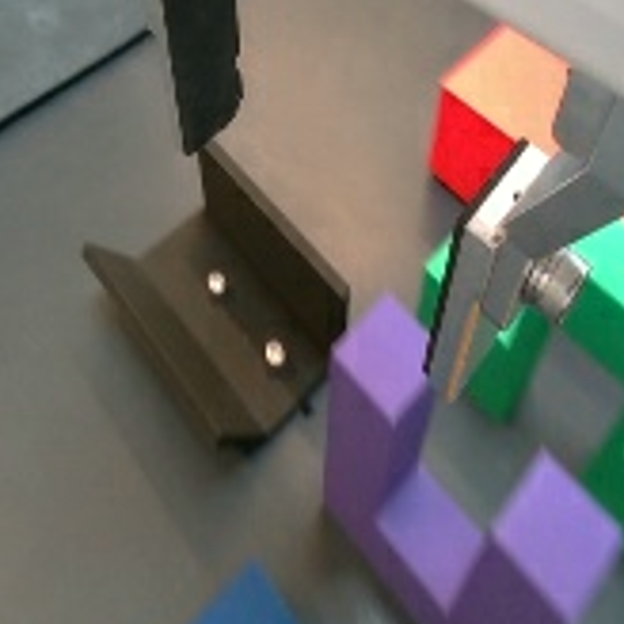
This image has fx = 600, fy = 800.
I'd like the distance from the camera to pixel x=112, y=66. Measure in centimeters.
45.0 cm

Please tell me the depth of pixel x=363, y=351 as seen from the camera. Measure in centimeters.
21.3 cm

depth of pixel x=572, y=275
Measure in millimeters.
120 mm

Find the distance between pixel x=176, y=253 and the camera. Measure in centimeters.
35.6 cm

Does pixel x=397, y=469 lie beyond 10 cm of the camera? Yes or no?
yes

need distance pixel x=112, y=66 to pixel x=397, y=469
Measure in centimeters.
33.8 cm

